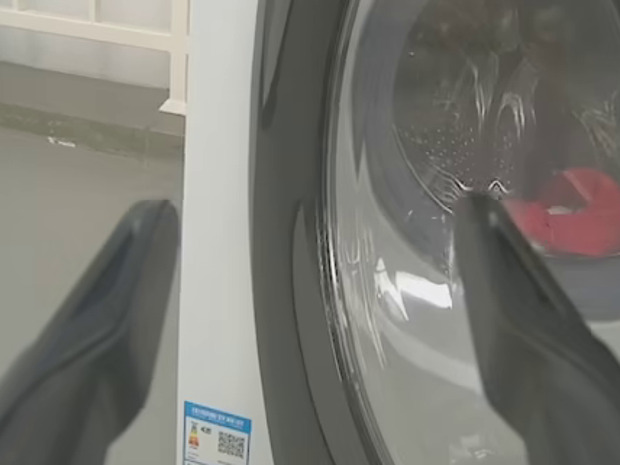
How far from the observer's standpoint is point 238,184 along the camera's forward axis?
53.6 cm

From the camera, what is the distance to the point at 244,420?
0.648 metres

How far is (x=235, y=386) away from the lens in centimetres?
63.5

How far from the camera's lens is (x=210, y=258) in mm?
581

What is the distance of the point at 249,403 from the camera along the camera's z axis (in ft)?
2.094
